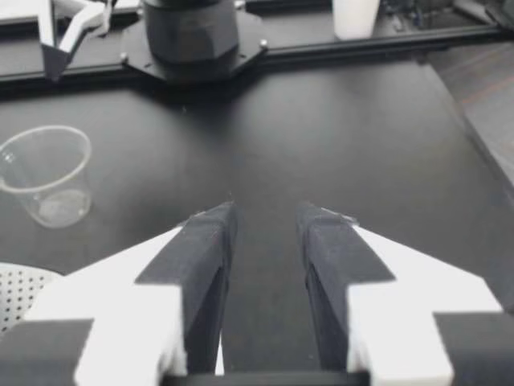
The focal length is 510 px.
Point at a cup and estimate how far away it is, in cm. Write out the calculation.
Position in the image: (43, 160)
Opposite edges: (45, 126), (45, 226)
Apparent size = 226 - 126 = 100 px
True size: about 9.8 cm
Distance from the camera = focal length * true size / apparent size = 510 * 9.8 / 100 = 50.0 cm
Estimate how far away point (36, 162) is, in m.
0.513
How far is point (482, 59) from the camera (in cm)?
187.5
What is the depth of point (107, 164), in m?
0.559
